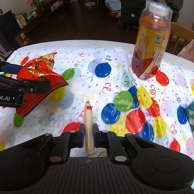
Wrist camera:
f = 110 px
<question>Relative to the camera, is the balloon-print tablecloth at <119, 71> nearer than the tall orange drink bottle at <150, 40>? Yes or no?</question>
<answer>No.</answer>
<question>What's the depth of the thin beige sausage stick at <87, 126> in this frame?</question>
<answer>Approx. 13.7 centimetres.</answer>
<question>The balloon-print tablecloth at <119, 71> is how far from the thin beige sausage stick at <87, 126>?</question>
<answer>Approx. 18.6 centimetres.</answer>
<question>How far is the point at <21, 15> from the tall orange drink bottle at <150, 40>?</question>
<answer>Approx. 262.7 centimetres.</answer>
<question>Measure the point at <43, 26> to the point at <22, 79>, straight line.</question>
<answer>Approx. 280.2 centimetres.</answer>
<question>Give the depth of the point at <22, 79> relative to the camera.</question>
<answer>Approx. 11.0 centimetres.</answer>
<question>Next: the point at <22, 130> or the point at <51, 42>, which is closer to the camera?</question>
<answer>The point at <22, 130>.</answer>
